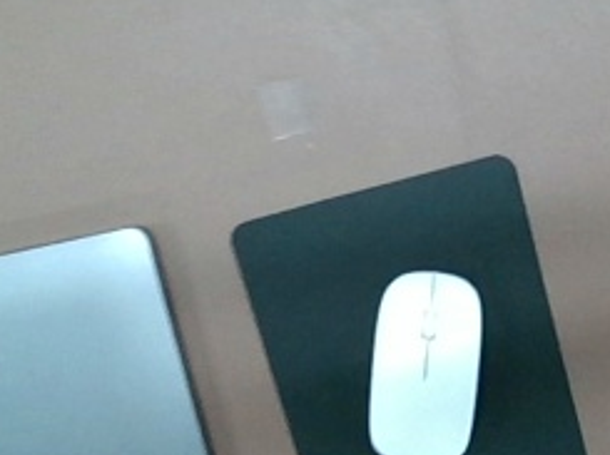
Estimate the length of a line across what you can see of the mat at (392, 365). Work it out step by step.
True size ~ 16.3 cm
Opposite edges: (280, 395), (554, 323)
Apparent size = sqrt((554 - 280)**2 + (395 - 323)**2) = 283 px
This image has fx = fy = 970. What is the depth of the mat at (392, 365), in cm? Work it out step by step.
Depth = focal length * true size / apparent size = 970 * 16.3 / 283 = 55.9 cm
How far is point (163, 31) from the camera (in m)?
0.521
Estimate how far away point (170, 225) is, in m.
0.543
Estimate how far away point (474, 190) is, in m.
0.531
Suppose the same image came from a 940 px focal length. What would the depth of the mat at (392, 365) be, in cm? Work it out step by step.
Depth = focal length * true size / apparent size = 940 * 16.3 / 283 = 54.1 cm
